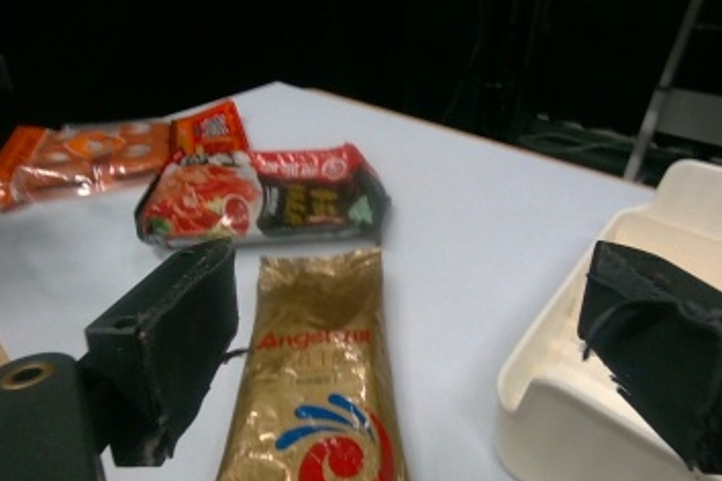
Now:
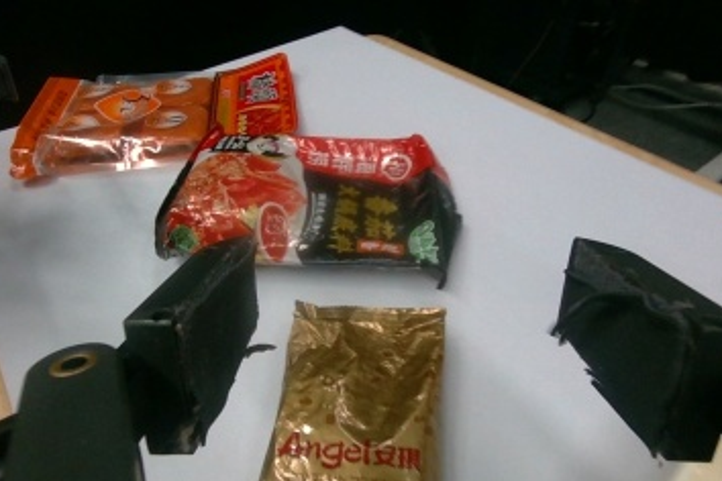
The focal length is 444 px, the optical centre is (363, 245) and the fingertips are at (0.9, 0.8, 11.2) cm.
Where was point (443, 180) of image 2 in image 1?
[373, 173]
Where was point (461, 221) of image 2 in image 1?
[391, 201]
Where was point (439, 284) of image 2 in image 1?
[376, 243]
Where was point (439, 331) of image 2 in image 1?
[378, 268]
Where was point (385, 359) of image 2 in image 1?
[337, 288]
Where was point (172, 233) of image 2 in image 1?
[149, 222]
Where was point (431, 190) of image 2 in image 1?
[363, 179]
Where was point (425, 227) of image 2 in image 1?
[360, 200]
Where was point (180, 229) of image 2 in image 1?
[156, 219]
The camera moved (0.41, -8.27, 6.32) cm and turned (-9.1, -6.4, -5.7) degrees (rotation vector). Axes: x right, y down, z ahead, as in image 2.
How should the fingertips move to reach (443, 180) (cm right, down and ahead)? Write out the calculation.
Match in image 1: (373, 173)
Lens distortion: small
Without the rotation = (373, 173) rotated by (9.1, 6.4, 5.7) degrees = (436, 101)
Parallax in y = 101 - 180 = -79 px
Pixels from centre = 101 - 245 = -144 px
Depth = (focal length × move down - pixels from centre × move ahead) / parallax = (444 × (-8.27) - (-144) × 6.32) / (-79) = (-3671.88 - (-910.08)) / (-79) = -2761.8 / (-79) = 35.0 cm
Right of the camera = (x - centre x) × depth / focal length = (443 - 363) × 35.0 / 444 = 6.3 cm
Down from the camera = (y - centre y) × depth / focal length = (180 - 245) × 35.0 / 444 = -5.1 cm
From the fingertips = (right, down, depth) - fingertips = (6.3, -5.1, 35.0) - (0.9, 0.8, 11.2) = (5.4, -5.9, 23.8) cm
Between the fingers? no
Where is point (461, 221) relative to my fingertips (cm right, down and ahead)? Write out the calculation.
Match in image 1: (391, 201)
Lens distortion: small
Without the rotation = (391, 201) rotated by (9.1, 6.4, 5.7) degrees = (451, 133)
Parallax in y = 133 - 221 = -88 px
Pixels from centre = 133 - 245 = -112 px
Depth = (focal length × move down - pixels from centre × move ahead) / parallax = (444 × (-8.27) - (-112) × 6.32) / (-88) = (-3671.88 - (-707.84)) / (-88) = -2964.04 / (-88) = 33.7 cm
Right of the camera = (x - centre x) × depth / focal length = (461 - 363) × 33.7 / 444 = 7.4 cm
Down from the camera = (y - centre y) × depth / focal length = (221 - 245) × 33.7 / 444 = -1.8 cm
From the fingertips = (right, down, depth) - fingertips = (7.4, -1.8, 33.7) - (0.9, 0.8, 11.2) = (6.5, -2.6, 22.5) cm
Between the fingers? no
